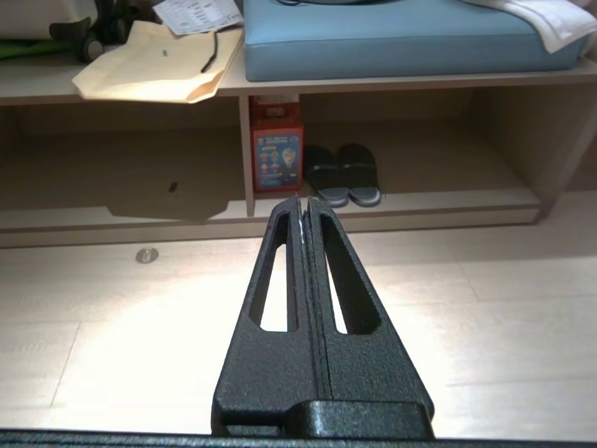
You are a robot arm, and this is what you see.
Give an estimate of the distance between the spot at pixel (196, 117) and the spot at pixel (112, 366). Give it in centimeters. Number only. 87.8
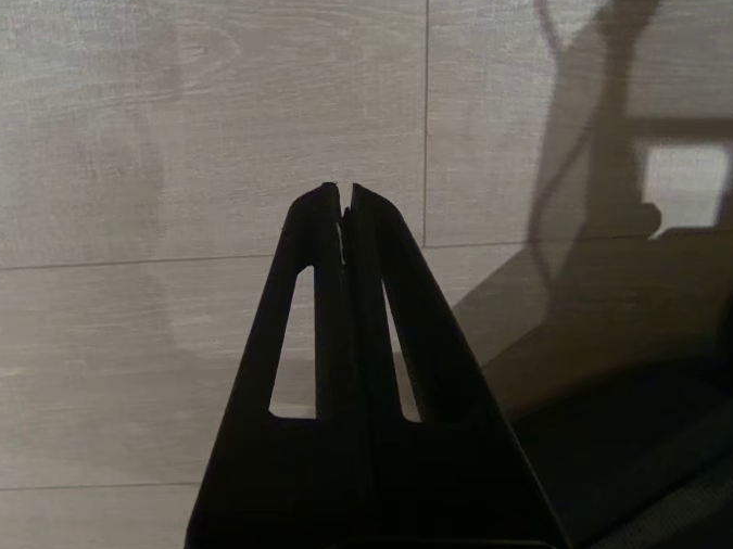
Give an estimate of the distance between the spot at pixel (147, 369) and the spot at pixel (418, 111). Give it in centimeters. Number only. 27.0
